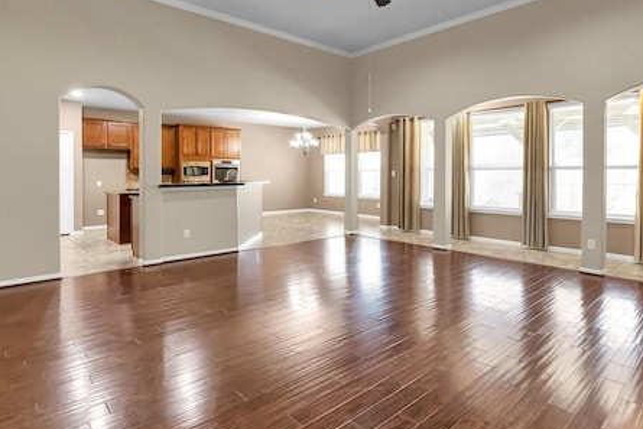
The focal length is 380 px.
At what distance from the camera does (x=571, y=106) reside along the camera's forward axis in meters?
5.70

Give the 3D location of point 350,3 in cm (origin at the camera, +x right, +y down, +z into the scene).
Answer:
(43, -304, 518)

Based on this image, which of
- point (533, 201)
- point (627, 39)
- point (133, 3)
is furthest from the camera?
point (533, 201)

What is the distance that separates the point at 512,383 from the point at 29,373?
3.04 metres

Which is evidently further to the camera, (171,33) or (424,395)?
(171,33)

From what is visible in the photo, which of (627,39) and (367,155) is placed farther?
(367,155)

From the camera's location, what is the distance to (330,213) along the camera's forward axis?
1197cm

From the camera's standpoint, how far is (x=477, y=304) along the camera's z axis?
3.75 metres

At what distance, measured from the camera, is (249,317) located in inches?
140

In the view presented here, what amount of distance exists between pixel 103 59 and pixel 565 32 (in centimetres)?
598

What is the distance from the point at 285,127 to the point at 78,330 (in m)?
9.38

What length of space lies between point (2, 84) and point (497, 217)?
7.39 m

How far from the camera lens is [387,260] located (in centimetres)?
564

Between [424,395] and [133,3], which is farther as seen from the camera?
[133,3]

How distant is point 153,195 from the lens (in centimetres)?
542

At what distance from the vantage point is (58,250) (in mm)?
4849

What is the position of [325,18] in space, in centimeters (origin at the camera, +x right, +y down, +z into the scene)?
(8, -313, 576)

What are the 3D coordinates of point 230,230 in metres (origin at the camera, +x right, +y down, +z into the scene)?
(-1.45, 0.22, 6.32)

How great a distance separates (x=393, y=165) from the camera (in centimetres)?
872

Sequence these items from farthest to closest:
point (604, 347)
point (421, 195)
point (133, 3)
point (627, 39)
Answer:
point (421, 195) → point (133, 3) → point (627, 39) → point (604, 347)

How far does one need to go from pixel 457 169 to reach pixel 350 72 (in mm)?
2951

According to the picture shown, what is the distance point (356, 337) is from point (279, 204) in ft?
30.2

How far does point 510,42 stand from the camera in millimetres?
5115
